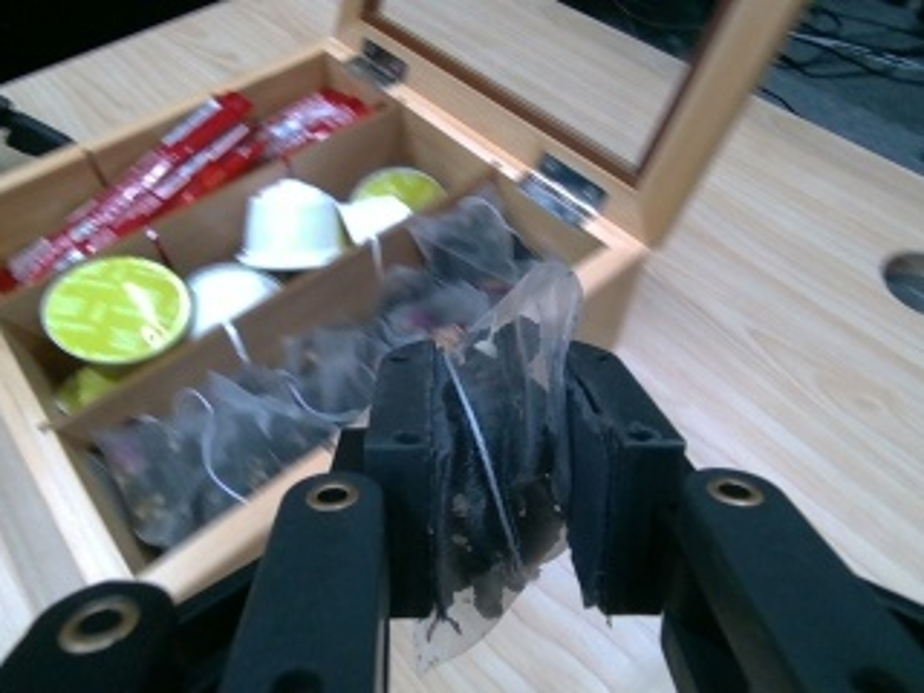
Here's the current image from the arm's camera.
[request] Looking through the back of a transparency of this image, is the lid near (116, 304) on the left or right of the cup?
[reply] right
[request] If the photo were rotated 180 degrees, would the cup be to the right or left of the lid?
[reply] left
